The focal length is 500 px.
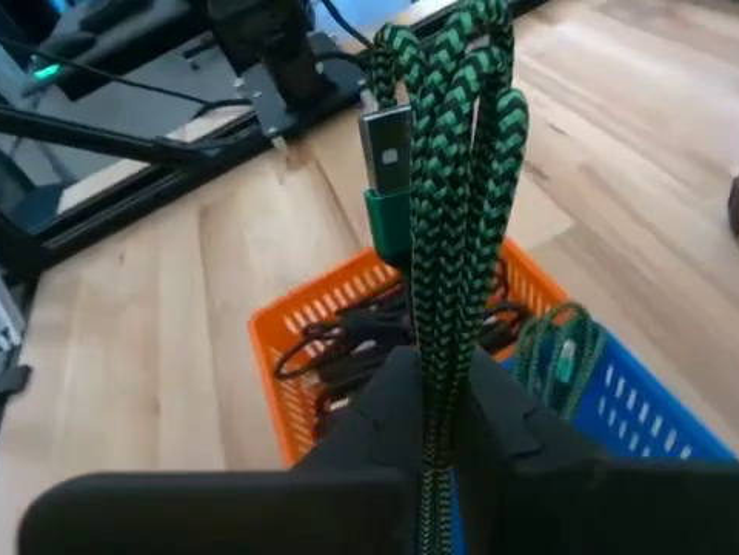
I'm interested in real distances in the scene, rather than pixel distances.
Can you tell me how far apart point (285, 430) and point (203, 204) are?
1.162 ft

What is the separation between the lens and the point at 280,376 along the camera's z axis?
0.879ft

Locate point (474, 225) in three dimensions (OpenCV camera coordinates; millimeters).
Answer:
(16, -8, 75)

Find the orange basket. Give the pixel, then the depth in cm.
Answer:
(353, 339), 27.4 cm

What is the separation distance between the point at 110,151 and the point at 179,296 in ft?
0.606

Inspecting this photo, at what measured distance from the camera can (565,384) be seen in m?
0.203

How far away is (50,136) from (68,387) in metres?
0.243

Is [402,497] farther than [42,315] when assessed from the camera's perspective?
No

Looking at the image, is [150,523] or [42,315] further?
[42,315]

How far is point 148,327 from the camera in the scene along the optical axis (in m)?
0.426

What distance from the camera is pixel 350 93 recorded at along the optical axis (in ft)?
1.752

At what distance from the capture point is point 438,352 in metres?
0.084

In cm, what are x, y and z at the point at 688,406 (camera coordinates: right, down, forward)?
(15.4, 6.2, 23.4)

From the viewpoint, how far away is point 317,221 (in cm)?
43.8

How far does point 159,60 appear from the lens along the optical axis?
967mm

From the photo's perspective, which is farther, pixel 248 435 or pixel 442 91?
pixel 248 435

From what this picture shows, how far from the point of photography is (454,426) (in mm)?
84

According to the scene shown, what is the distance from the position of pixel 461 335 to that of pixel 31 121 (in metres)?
0.533
